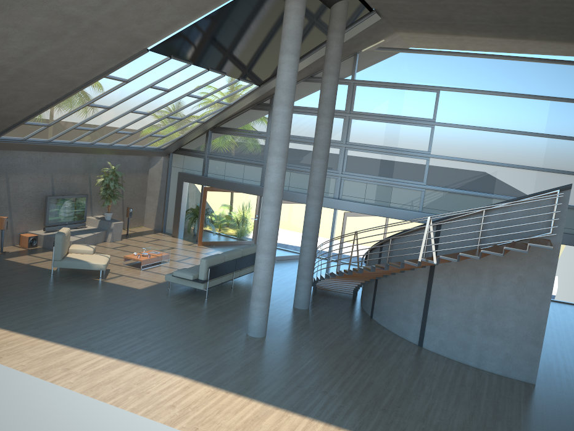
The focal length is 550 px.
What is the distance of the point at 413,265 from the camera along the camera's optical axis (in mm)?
9673

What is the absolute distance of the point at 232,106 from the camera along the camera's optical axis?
53.7 ft

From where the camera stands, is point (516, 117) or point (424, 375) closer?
point (424, 375)

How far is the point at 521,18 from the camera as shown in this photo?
12.1 meters

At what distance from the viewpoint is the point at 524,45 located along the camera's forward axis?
14.7 meters

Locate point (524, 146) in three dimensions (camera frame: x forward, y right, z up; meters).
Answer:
(14.51, 6.34, 1.84)

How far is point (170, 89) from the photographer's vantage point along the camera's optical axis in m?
13.5

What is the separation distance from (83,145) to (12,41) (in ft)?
21.0

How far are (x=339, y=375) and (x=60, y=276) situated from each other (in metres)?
7.34

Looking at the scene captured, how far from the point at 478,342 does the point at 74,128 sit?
10.6 m

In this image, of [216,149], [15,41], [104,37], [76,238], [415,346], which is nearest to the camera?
[15,41]

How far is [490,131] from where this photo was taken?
14687 mm

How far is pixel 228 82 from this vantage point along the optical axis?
566 inches

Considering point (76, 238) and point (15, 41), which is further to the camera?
point (76, 238)

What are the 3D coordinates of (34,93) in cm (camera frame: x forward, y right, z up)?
(1128, -519, 251)

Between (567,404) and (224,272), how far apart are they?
7.58 metres

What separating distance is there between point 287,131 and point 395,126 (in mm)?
6304

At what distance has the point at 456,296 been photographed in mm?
10476

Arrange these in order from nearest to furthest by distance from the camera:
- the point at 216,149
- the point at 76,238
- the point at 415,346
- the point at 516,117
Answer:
the point at 415,346 < the point at 516,117 < the point at 76,238 < the point at 216,149

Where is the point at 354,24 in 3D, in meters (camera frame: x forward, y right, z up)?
(13.29, 1.65, 4.67)

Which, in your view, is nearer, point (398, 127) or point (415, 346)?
point (415, 346)

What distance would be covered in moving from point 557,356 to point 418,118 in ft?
23.3

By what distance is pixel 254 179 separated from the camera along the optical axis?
17.5 metres
